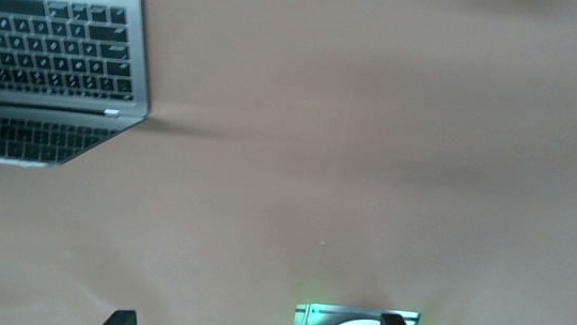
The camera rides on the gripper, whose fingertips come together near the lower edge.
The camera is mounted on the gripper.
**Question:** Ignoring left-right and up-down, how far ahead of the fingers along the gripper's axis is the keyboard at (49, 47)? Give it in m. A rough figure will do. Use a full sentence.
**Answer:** In the gripper's forward direction, the gap from the tips to the keyboard at (49, 47) measures 0.30 meters.

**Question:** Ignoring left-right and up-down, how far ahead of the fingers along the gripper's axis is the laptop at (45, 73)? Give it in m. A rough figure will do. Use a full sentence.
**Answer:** In the gripper's forward direction, the gap from the tips to the laptop at (45, 73) measures 0.31 meters.

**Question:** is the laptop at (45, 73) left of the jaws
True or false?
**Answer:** True.

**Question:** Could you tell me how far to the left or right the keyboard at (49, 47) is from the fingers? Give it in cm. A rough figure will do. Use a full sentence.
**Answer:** Measured left/right from the fingertips, the keyboard at (49, 47) sits 24 centimeters to the left.

